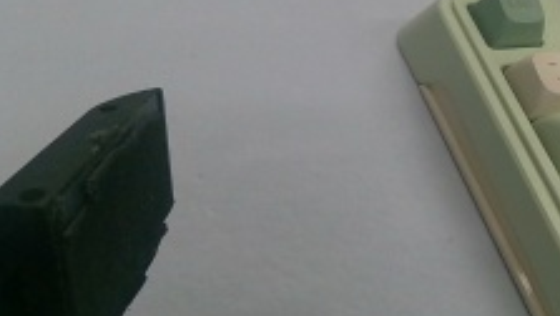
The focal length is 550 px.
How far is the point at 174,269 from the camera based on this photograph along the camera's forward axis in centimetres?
14.2

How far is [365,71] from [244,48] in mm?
43

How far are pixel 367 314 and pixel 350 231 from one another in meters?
0.023

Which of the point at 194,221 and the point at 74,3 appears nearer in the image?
the point at 194,221

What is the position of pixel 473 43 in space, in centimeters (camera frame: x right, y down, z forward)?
(5.9, -3.5, 16.0)

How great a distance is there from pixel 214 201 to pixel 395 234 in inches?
2.01

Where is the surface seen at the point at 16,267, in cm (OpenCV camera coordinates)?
(-3.0, 1.3, 6.8)

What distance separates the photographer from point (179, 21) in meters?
0.196

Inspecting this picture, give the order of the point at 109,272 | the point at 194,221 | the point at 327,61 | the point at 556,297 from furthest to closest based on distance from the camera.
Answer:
the point at 327,61
the point at 194,221
the point at 556,297
the point at 109,272

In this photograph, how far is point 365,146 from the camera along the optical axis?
17.0 centimetres

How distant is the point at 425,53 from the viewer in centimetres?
18.0

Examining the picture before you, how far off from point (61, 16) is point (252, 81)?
7.1 centimetres

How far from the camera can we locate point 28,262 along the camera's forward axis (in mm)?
67

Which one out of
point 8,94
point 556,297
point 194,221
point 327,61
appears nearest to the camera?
point 556,297

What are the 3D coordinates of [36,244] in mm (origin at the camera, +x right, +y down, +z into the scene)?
(-28, 10, 66)

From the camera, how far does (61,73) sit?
17.7cm

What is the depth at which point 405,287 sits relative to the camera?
0.144 meters

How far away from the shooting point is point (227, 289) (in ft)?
0.458

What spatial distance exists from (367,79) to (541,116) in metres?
0.062

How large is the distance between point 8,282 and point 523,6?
0.150 metres

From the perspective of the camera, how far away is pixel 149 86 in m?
0.177

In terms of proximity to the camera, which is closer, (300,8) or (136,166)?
(136,166)

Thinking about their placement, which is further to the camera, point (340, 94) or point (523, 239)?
point (340, 94)
